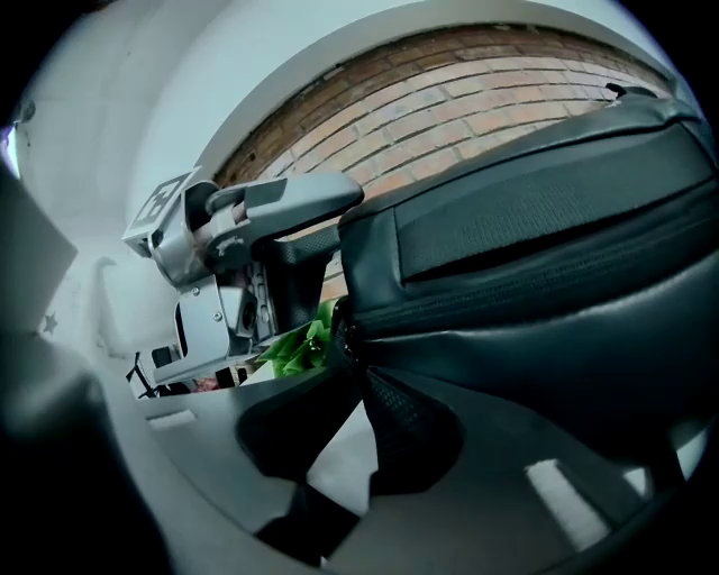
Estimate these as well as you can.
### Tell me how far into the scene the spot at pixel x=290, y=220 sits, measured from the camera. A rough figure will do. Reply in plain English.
Close to 11 cm.

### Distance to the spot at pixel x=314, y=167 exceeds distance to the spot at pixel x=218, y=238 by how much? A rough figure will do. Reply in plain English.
Close to 29 cm.

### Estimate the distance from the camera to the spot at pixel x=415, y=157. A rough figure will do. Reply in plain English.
31 cm or so.

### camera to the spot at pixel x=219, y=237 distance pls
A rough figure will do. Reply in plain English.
Estimated at 10 cm.

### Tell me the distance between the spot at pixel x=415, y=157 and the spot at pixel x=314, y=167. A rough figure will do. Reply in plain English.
Looks like 26 cm.

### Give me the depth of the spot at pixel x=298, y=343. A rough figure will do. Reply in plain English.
It's 27 cm away.

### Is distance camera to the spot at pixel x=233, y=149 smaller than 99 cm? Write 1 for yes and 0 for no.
1

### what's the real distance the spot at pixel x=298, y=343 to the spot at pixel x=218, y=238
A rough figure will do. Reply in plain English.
About 21 cm.

